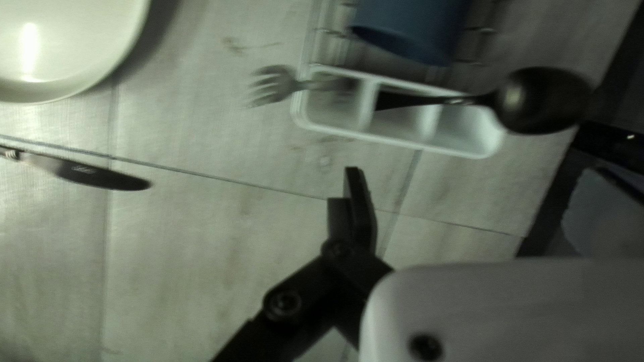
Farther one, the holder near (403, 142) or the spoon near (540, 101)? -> The holder.
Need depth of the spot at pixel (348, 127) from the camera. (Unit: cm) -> 27.7 cm.
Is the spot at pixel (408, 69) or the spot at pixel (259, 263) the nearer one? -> The spot at pixel (408, 69).
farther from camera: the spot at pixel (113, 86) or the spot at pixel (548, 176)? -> The spot at pixel (548, 176).
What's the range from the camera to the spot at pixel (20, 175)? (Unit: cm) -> 36.5 cm.
